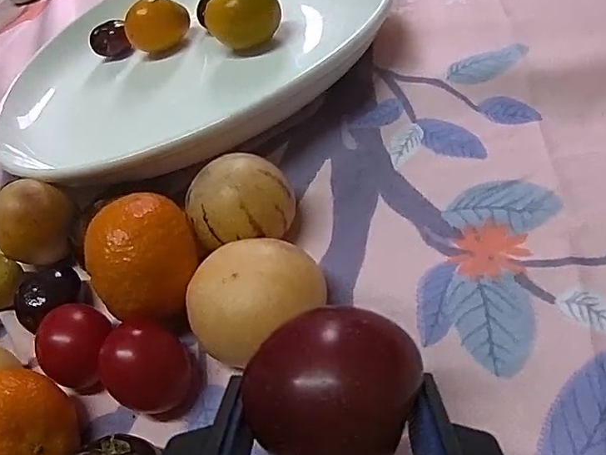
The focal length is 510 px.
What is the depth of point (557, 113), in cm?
20.1
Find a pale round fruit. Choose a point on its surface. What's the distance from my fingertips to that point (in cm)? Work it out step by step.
Where the fingertips would meet: at (338, 402), depth ≈ 12.9 cm
Pale round fruit: at (255, 296), depth ≈ 15.0 cm
Ahead = object depth - fingertip depth = 15.0 - 12.9 = 2.1 cm
Right of the fingertips ≈ -2.4 cm
Down from the fingertips ≈ -2.6 cm
Distance = √(ahead² + right² + down²) = √(2.1² + (-2.4)² + (-2.6)²) = 4.1 cm
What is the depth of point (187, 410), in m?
0.163
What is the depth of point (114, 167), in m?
0.194
